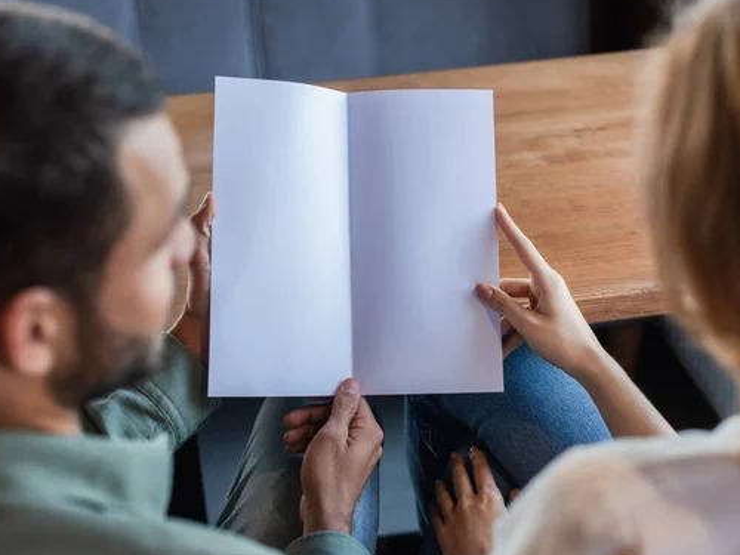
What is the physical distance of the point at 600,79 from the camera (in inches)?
44.7

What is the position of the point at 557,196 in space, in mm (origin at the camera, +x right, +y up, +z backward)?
(201, 88, -955)

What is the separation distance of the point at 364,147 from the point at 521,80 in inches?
15.3

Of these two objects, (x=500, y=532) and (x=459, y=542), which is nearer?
(x=500, y=532)

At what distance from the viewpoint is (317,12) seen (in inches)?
61.6

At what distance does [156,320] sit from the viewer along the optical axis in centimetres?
55

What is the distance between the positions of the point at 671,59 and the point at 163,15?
1.21 m

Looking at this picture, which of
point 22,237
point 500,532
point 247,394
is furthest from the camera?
point 247,394

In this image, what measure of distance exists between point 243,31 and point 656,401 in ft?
3.19

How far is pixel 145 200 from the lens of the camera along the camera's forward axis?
49cm

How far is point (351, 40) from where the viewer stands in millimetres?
1596

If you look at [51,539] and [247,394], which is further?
[247,394]

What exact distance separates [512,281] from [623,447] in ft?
1.18

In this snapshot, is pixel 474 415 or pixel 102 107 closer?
pixel 102 107

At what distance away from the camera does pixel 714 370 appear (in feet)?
4.75

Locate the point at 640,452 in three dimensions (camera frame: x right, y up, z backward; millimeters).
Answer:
(149, -96, -491)

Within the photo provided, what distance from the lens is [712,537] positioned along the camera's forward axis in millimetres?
466

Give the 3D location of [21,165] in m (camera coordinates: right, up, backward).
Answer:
(-0.17, 0.05, -0.42)

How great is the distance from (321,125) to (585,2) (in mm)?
1034

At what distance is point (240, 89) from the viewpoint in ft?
2.65

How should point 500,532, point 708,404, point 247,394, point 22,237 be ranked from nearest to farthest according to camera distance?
point 22,237
point 500,532
point 247,394
point 708,404

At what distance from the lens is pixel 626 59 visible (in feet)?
3.83

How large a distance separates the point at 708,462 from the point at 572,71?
2.51 ft
